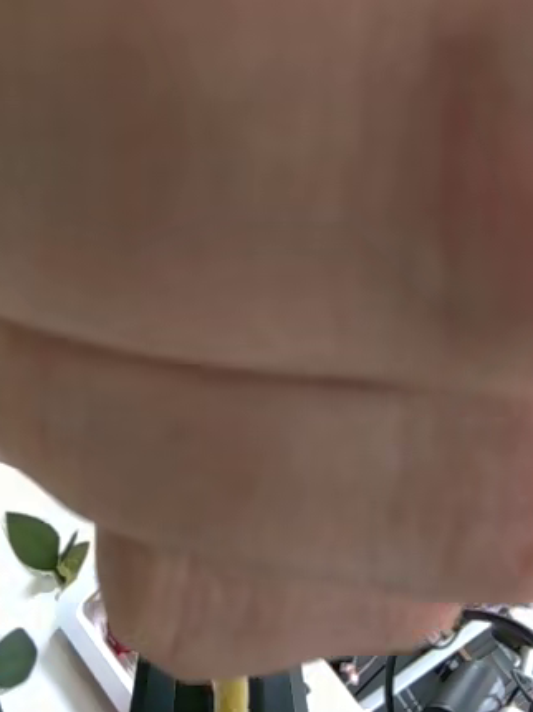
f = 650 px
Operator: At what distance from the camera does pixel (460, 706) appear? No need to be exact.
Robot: Estimated at 382 mm.
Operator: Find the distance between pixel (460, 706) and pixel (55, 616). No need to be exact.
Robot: My estimate is 407 mm.
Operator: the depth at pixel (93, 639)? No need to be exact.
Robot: Close to 597 mm.
